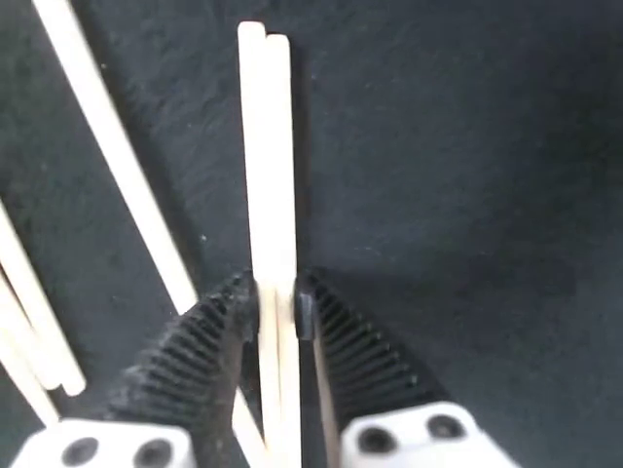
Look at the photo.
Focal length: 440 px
> How far into the scene is point <149, 290>, counting from the camera?
About 12.8 cm from the camera.
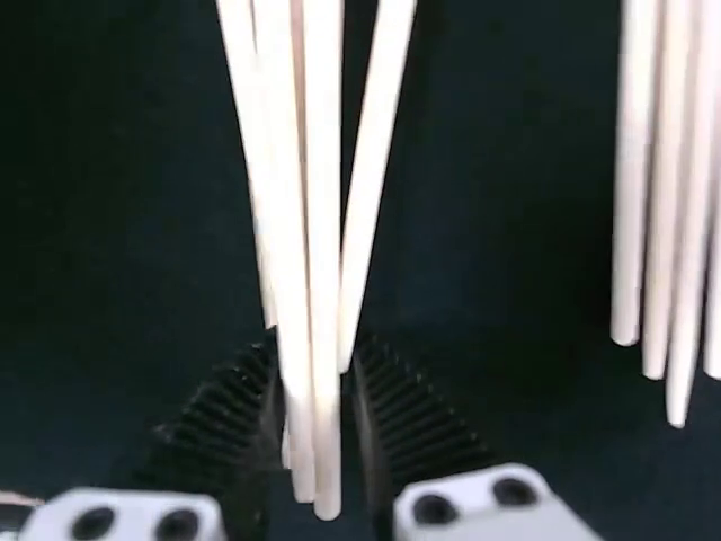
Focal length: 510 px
> How far into the scene is point <62, 303>, counting from the camera?
About 12.4 cm from the camera.
